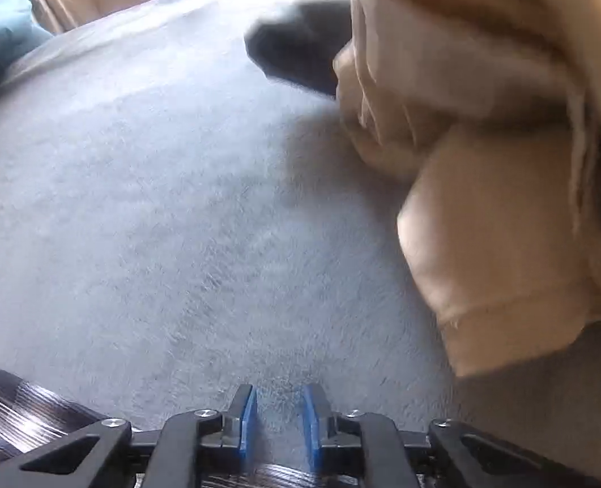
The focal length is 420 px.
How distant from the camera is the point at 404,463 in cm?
6.8

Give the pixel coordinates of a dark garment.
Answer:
(297,47)

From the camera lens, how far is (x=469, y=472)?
0.06 m

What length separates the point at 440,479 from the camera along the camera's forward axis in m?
0.07

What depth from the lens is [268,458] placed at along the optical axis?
10.7cm

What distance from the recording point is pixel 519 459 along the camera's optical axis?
6.6 centimetres

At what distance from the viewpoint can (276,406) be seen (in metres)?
0.13

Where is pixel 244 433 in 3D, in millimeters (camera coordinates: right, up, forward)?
(-13, -43, 88)

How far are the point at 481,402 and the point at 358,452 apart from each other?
5.9 centimetres

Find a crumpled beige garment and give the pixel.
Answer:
[540,160]

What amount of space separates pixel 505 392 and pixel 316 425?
0.224 feet

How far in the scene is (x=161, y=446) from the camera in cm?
7.1

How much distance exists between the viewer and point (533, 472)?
0.06 m

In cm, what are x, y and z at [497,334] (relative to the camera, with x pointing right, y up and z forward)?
(5.2, -2.3, 10.0)

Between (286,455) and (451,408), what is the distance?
5.4 cm
